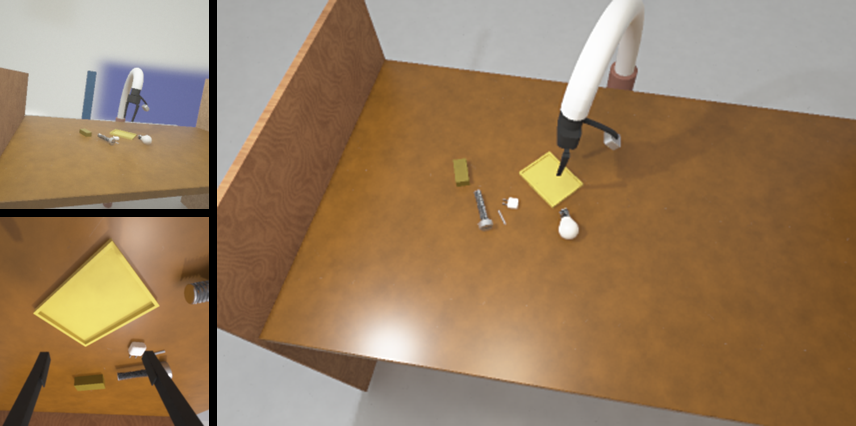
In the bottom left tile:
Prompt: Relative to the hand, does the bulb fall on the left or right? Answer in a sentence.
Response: In the photo, the bulb is found to the right of the gripper.

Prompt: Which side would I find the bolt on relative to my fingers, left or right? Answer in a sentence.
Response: The side of the gripper that the bolt is on is the right.

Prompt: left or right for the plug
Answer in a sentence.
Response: To grasp the plug, the jaws have to slide right.

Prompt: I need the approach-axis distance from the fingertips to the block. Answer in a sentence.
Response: Counting only the direction the gripper points, the block is ahead of the jaw tips by 4 inches.

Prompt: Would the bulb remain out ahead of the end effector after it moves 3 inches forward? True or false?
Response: false

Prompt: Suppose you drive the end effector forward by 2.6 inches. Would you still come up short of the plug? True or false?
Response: true

